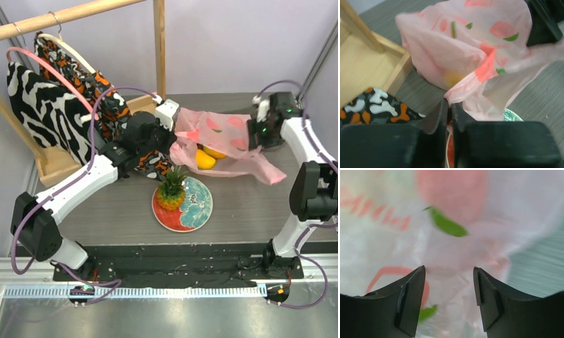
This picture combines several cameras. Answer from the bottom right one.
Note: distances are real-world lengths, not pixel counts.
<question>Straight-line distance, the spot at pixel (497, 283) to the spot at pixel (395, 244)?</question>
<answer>Straight line: 200 millimetres.</answer>
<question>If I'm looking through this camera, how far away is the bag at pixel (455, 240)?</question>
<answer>It's about 236 millimetres away.</answer>
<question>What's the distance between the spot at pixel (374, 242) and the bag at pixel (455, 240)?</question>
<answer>My estimate is 144 millimetres.</answer>
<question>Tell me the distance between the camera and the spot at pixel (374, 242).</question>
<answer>About 243 millimetres.</answer>
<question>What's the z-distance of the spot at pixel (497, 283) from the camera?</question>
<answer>The camera is 98 millimetres from the spot at pixel (497, 283).</answer>
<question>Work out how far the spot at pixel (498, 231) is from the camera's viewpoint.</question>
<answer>220 millimetres.</answer>
